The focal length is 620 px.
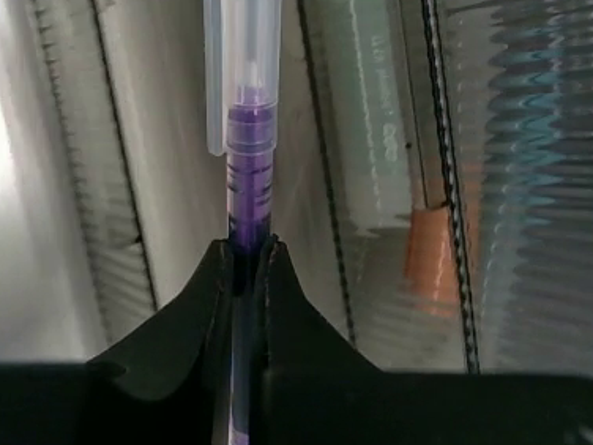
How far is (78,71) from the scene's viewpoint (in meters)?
0.181

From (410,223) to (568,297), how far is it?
0.157 feet

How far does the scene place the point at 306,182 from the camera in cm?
26.4

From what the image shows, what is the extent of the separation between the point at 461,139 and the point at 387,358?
0.262ft

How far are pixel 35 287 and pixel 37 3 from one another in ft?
0.305

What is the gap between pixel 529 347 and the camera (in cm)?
15.0

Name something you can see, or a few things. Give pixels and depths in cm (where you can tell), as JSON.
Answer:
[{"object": "clear plastic drawer cabinet", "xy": [511, 86]}, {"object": "purple pen", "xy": [245, 115], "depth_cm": 13.1}]

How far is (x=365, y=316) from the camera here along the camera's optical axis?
0.201 metres

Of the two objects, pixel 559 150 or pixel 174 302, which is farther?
pixel 559 150

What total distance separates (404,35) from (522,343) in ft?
0.267

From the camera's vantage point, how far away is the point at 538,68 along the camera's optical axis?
0.421ft

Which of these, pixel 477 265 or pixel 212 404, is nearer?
pixel 212 404

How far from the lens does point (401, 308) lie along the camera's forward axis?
18.5 centimetres

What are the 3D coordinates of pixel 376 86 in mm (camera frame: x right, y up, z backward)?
(22, 38, -170)

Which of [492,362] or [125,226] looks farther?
[125,226]

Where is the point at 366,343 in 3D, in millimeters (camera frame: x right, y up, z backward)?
(23, -39, -204)

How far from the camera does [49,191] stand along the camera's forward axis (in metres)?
0.203

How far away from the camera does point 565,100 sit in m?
0.125
